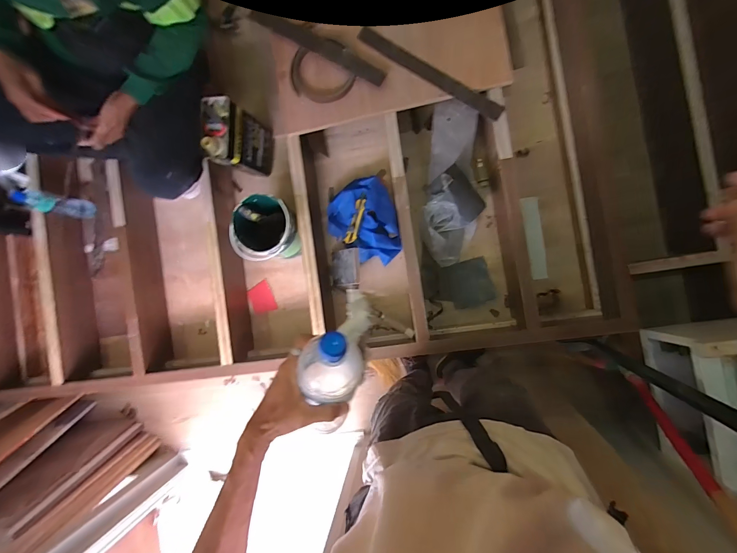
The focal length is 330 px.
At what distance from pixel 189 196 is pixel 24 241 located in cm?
70.9

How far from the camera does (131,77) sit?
789 mm

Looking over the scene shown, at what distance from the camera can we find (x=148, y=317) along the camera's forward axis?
1.125 m

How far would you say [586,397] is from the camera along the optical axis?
111.3cm

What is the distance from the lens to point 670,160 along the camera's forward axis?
3.670ft

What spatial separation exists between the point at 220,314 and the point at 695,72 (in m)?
1.591

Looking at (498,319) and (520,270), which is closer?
(520,270)

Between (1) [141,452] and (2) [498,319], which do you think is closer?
(2) [498,319]

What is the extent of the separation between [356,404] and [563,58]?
1.283 m

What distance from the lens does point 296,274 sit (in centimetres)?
114.6

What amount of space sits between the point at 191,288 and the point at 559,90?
1344 millimetres

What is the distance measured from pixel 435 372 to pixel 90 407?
1.451 meters

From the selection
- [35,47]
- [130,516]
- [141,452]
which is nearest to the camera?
[35,47]

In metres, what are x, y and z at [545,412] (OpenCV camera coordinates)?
(0.488, 0.376, 0.923)

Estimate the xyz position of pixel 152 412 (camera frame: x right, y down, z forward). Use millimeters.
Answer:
(-935, 591, 1451)

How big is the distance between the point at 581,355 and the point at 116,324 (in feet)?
5.613

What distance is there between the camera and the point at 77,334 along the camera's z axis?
1.188 meters

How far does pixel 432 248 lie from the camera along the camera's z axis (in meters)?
1.025

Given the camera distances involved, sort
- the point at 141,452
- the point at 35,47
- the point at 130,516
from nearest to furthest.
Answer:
the point at 35,47, the point at 130,516, the point at 141,452

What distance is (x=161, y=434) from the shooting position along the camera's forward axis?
1.436 m

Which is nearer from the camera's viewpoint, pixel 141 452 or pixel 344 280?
pixel 344 280

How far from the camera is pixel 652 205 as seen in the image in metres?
1.178

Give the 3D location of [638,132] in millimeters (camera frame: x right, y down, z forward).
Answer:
(935, -499, 1159)
